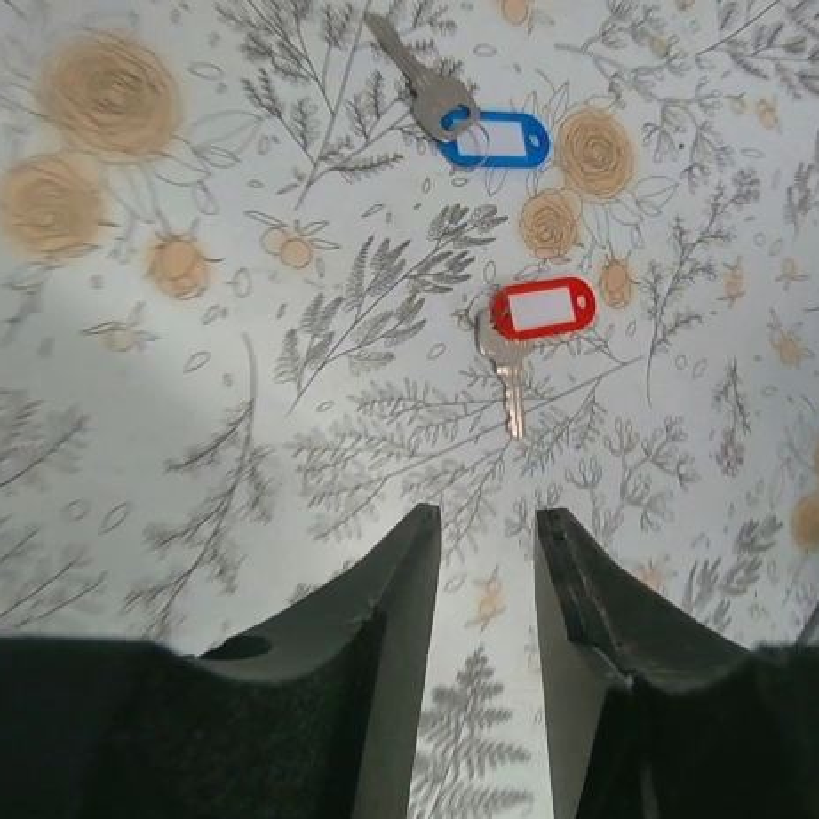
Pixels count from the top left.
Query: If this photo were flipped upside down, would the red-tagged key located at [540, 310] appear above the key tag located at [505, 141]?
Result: yes
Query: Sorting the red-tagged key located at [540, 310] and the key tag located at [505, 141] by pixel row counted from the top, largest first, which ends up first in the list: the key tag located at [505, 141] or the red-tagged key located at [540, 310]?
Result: the red-tagged key
